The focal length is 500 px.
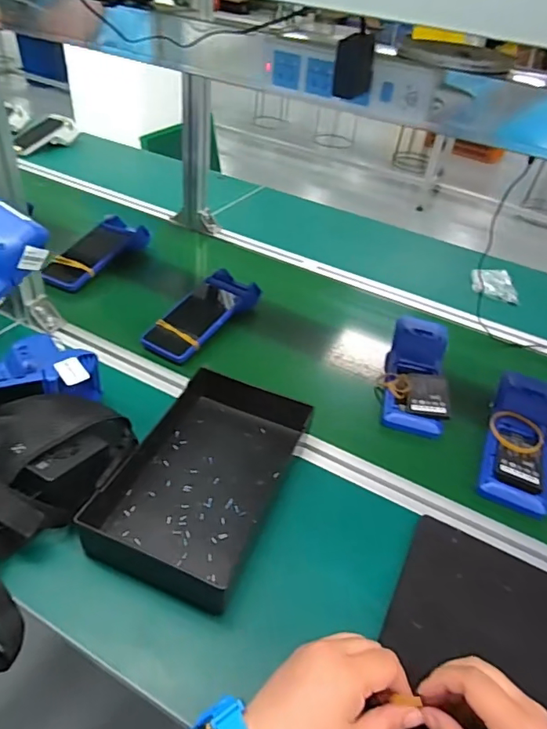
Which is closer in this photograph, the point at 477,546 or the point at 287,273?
the point at 477,546

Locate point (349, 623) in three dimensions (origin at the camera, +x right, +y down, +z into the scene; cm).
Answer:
(7.2, 24.6, 47.7)

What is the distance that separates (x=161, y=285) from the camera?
3.314 ft

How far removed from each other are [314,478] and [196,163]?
0.710 m

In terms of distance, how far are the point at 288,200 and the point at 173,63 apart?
0.529m

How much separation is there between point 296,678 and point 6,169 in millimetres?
657

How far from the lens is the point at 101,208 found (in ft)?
3.763

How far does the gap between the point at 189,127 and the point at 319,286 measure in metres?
0.416

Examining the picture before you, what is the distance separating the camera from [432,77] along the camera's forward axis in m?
0.493

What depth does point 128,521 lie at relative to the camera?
1.720 ft

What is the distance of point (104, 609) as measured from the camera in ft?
1.522

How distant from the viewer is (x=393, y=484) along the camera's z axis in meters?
0.604

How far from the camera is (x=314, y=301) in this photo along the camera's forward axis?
110.3 centimetres

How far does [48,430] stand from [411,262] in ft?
2.893

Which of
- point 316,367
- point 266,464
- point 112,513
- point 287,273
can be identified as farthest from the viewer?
point 287,273

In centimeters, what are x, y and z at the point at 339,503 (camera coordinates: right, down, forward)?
(7.5, 15.7, 56.7)

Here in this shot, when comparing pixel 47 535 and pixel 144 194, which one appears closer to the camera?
pixel 47 535

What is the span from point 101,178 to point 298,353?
966mm

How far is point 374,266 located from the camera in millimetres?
1181

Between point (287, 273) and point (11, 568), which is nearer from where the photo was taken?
point (11, 568)

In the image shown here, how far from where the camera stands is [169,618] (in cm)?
46.3

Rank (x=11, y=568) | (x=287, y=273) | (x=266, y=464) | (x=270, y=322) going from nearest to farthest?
1. (x=11, y=568)
2. (x=266, y=464)
3. (x=270, y=322)
4. (x=287, y=273)

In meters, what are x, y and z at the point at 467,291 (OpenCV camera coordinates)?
(0.396, -0.150, 1.025)
